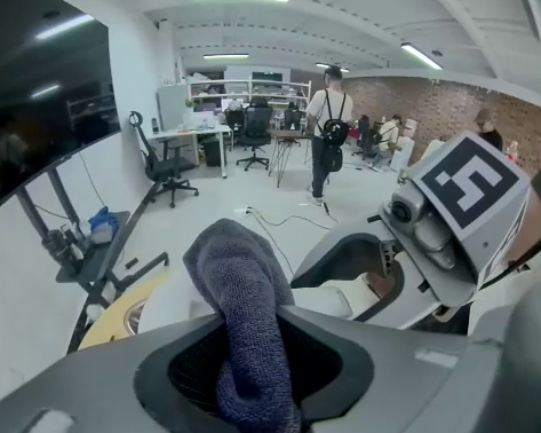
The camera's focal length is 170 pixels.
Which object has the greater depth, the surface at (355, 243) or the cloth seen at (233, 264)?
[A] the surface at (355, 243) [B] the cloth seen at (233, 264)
A
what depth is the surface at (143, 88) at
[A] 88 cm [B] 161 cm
B
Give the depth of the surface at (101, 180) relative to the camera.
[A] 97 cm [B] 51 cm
A
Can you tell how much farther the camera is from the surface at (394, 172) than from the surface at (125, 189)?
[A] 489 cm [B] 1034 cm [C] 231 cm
C
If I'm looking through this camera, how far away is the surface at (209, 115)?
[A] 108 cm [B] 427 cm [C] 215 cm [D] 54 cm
C
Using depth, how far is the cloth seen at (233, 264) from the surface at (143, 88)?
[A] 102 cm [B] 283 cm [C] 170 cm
B
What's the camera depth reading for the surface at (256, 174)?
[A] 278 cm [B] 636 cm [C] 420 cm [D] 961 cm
A
